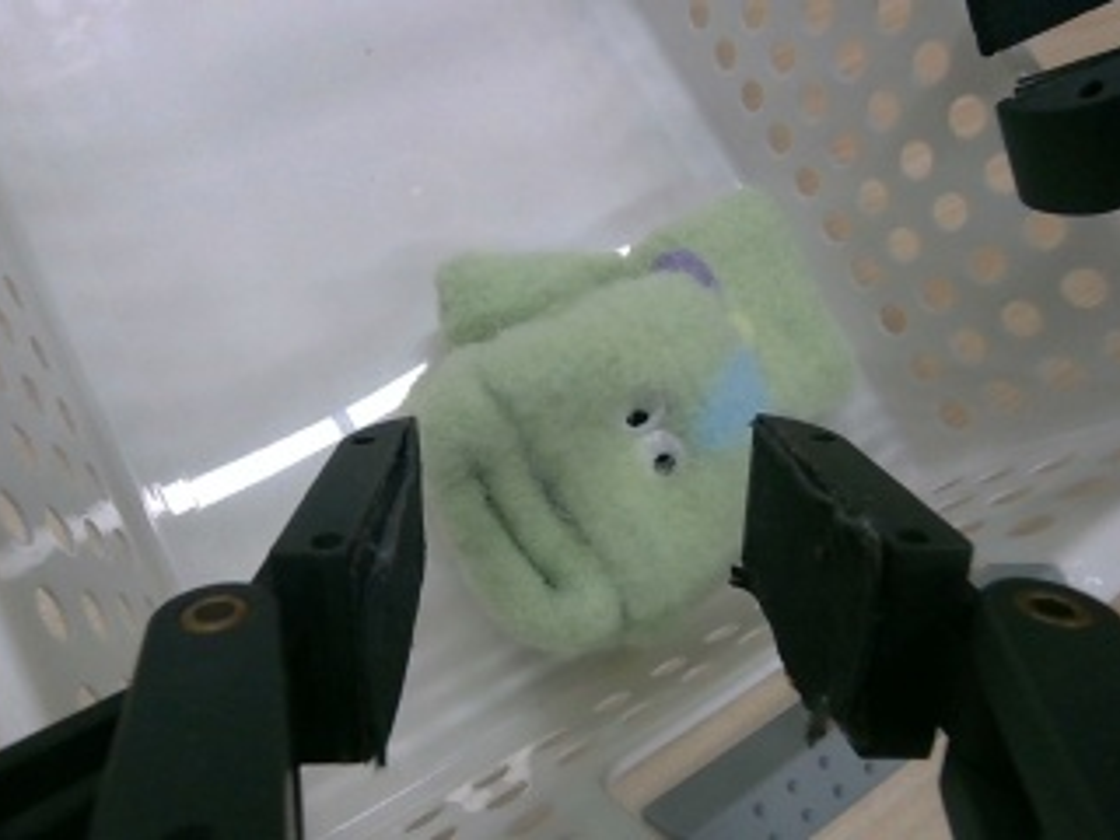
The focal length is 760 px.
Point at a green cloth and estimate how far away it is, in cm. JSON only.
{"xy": [596, 390], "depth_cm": 14.0}
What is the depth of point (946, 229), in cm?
18.2
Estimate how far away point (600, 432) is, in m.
0.142
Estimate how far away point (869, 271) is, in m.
0.206
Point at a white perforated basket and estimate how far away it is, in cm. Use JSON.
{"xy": [138, 201], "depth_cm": 19.2}
